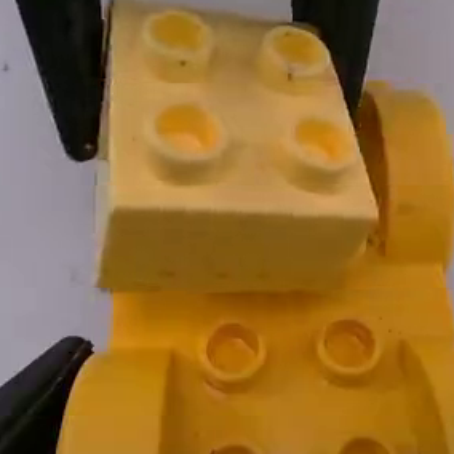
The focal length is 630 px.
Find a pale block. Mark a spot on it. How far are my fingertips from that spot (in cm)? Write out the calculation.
Where the fingertips would meet: pixel (299, 371), depth ≈ 9.5 cm
Pale block: pixel (235, 151), depth ≈ 7.7 cm
Ahead = object depth - fingertip depth = 7.7 - 9.5 = -1.8 cm
Right of the fingertips ≈ -0.8 cm
Down from the fingertips ≈ -3.4 cm
Total distance = sqrt(ahead^2 + right^2 + down^2) = sqrt((-1.8)^2 + (-0.8)^2 + (-3.4)^2) = 3.9 cm
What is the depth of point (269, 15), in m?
0.17
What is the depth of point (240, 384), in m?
0.08
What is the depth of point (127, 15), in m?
0.09
